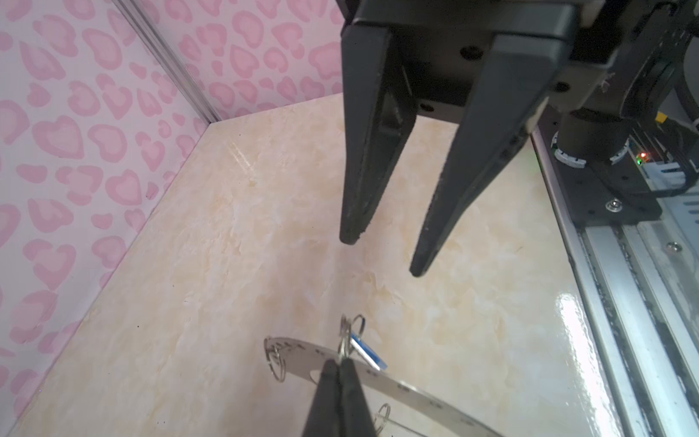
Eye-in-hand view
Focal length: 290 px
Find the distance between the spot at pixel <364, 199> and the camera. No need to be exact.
123 mm
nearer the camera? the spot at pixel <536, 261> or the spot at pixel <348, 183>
the spot at pixel <348, 183>
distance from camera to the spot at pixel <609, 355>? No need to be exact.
254 mm
